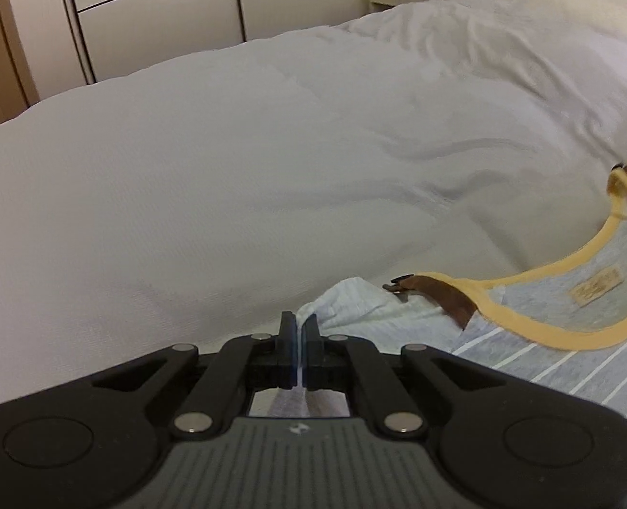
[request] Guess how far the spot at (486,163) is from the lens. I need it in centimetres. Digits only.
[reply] 35.3
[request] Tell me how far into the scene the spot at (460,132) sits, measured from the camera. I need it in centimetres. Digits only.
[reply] 39.0
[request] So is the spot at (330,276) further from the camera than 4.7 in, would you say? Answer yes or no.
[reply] Yes
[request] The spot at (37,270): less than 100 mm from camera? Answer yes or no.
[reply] No
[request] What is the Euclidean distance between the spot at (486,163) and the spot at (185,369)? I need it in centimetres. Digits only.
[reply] 37.4
